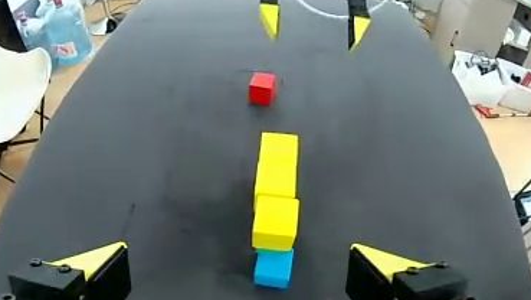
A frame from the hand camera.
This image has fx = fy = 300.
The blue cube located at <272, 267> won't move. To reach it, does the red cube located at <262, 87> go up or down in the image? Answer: Down.
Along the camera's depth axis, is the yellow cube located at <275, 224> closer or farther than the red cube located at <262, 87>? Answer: Closer.
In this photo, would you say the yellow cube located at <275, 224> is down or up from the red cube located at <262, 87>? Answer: Down.
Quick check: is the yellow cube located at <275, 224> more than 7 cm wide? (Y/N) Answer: N.
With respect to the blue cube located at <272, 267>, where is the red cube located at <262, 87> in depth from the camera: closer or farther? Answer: Farther.
